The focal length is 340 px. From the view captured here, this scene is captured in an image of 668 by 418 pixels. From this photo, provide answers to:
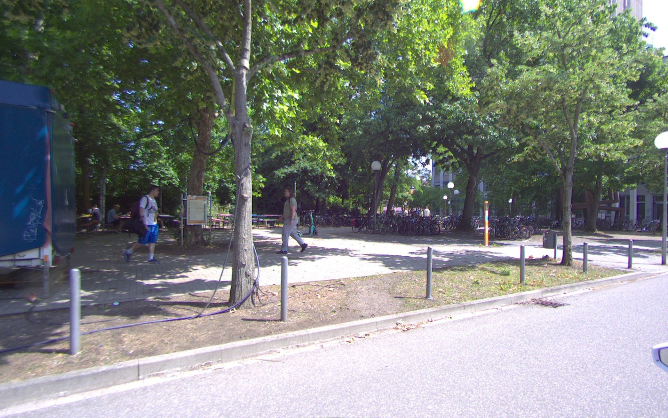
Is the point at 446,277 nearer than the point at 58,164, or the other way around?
the point at 58,164

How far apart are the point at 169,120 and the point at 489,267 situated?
8388mm

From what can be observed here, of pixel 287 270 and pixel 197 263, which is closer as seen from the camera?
pixel 287 270

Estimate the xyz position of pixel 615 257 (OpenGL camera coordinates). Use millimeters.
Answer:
(9501, -1498, -11662)

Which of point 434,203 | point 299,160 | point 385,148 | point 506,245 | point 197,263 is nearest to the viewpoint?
point 197,263

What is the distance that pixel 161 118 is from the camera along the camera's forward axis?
25.6ft

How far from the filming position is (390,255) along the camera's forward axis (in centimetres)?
1010

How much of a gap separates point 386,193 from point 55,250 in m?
41.8

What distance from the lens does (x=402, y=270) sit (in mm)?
7714

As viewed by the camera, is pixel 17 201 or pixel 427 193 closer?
pixel 17 201

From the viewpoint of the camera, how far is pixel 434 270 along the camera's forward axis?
25.3ft

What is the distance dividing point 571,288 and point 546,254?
3785 mm

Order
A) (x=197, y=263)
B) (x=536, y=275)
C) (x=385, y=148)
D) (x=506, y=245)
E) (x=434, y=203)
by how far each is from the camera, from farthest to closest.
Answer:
(x=434, y=203) > (x=385, y=148) > (x=506, y=245) > (x=197, y=263) > (x=536, y=275)

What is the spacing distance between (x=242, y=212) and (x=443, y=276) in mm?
4597

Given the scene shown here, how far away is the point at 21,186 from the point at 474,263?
29.9 ft

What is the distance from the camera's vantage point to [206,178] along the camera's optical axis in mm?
20234

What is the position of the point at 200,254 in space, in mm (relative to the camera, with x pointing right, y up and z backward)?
(-3958, -1181, -9935)

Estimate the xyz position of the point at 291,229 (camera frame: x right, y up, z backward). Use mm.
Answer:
(-1373, -518, -10427)

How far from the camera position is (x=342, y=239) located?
14.8 metres

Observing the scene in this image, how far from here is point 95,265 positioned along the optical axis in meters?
7.84

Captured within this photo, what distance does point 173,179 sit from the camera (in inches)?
764

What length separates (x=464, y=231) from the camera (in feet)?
70.4

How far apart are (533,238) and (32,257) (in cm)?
1954
